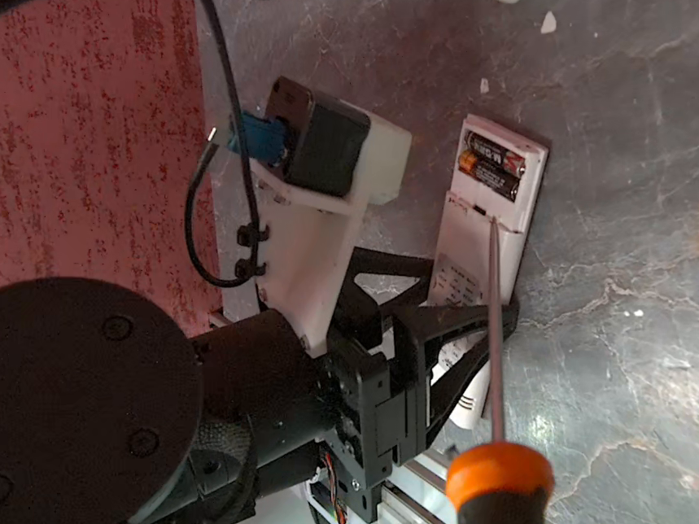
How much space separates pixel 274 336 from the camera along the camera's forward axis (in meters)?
0.240

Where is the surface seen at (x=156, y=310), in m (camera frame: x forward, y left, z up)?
(0.164, 0.048, -0.013)

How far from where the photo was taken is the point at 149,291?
0.745 metres

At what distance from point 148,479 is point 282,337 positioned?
0.097 meters

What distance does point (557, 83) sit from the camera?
0.238 m

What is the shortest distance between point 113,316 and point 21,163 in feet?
1.925

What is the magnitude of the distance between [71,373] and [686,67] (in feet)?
0.698

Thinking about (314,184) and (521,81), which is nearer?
(314,184)

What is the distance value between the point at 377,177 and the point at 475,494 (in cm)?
14.5

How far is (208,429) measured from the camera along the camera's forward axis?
214 mm

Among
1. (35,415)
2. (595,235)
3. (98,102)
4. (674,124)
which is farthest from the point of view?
(98,102)

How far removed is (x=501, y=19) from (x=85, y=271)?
0.583m

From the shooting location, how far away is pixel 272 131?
0.689 ft

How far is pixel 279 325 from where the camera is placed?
243mm

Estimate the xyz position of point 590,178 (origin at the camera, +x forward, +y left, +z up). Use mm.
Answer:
(226, -106, 35)

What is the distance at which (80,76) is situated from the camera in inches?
27.17

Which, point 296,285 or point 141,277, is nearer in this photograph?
point 296,285

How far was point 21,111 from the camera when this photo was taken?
672 millimetres

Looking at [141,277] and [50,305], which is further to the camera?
[141,277]

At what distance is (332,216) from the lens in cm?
22.2

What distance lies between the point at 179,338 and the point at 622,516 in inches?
7.94

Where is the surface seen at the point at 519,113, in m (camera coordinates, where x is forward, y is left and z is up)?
(0.262, -0.084, 0.068)

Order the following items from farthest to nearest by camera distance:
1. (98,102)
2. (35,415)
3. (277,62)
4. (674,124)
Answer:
1. (98,102)
2. (277,62)
3. (674,124)
4. (35,415)
